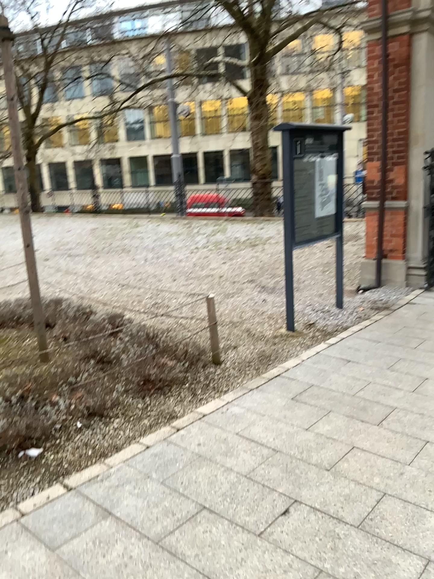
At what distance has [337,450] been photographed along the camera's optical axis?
2602 millimetres

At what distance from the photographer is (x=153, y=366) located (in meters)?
3.59

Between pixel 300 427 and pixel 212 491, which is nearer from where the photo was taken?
pixel 212 491

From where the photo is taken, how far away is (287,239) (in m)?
4.65

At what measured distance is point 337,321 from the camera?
4938mm

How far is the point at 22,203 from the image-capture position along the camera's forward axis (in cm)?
361

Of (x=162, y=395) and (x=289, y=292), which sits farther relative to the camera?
(x=289, y=292)

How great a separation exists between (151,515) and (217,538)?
1.11ft

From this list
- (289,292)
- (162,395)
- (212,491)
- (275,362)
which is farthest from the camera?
(289,292)

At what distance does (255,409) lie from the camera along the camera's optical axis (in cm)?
312

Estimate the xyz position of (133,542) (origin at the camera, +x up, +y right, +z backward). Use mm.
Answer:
(-1050, -335, -1945)

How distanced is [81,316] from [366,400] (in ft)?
8.59

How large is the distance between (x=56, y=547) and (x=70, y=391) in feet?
4.34

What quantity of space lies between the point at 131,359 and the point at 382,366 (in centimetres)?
193

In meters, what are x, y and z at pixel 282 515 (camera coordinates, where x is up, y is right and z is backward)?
(-1.02, 0.29, -2.11)

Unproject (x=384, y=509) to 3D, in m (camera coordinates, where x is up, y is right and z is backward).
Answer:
(-1.00, 0.75, -2.13)

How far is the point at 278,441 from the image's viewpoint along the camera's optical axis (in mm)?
2711

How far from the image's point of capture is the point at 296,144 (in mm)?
4730

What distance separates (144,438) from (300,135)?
327 centimetres

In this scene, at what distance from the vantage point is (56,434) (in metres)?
2.83

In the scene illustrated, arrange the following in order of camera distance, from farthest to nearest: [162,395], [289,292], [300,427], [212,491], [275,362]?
1. [289,292]
2. [275,362]
3. [162,395]
4. [300,427]
5. [212,491]

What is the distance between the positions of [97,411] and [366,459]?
5.59ft

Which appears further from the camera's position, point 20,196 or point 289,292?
point 289,292
